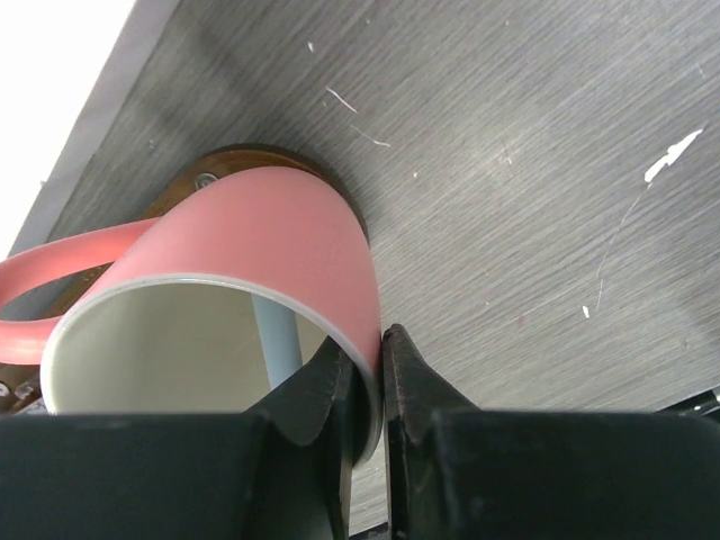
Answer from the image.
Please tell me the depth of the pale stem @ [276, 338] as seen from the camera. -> About 15.0cm.
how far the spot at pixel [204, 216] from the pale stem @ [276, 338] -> About 4.7cm.
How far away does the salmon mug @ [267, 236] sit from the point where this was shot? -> About 11.4cm.
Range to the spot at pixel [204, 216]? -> About 11.9cm.
